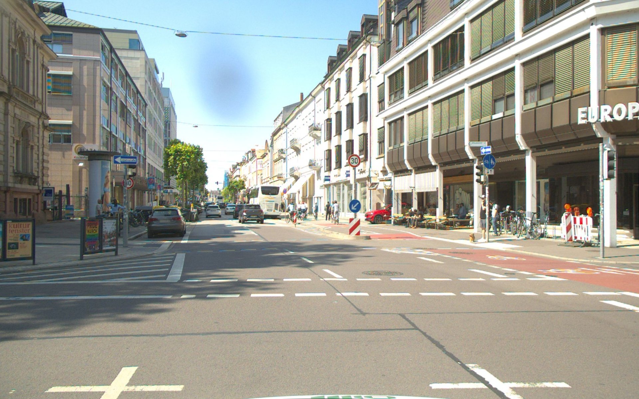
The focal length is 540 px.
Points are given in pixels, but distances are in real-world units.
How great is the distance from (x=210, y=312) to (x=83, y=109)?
49.1 m

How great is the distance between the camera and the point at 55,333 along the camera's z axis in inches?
238

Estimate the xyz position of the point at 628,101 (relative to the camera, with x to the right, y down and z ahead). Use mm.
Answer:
(10247, -3049, 18153)

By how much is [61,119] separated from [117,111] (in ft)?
36.0

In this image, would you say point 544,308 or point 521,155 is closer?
point 544,308

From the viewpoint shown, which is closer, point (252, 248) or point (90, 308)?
point (90, 308)

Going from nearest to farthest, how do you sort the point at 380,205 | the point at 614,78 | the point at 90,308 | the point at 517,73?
the point at 90,308
the point at 614,78
the point at 517,73
the point at 380,205

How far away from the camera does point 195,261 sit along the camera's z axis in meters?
14.1

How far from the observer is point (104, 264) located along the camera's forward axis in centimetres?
1409

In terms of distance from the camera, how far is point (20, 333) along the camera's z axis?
19.7ft

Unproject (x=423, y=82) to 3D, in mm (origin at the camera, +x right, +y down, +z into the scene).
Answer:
(6228, -6854, 33938)

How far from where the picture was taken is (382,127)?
1661 inches

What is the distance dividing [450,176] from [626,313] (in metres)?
30.0

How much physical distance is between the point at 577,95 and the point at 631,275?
10380 millimetres

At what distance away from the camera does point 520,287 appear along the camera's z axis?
9.57 m

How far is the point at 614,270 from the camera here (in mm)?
12571

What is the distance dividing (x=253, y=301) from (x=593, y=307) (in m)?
4.93

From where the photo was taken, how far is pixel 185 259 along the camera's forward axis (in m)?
15.1

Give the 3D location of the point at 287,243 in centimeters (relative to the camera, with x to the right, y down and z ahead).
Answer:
(-143, 173, 2049)

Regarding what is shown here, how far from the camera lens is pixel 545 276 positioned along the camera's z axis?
11094 mm

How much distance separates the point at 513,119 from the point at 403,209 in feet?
56.7

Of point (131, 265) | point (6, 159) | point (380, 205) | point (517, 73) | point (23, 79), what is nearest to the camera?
point (131, 265)
